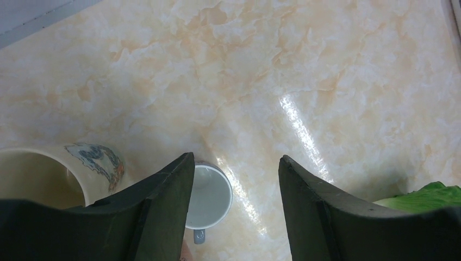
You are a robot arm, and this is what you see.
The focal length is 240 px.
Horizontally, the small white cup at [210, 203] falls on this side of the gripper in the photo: left
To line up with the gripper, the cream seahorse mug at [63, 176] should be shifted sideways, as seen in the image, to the right.
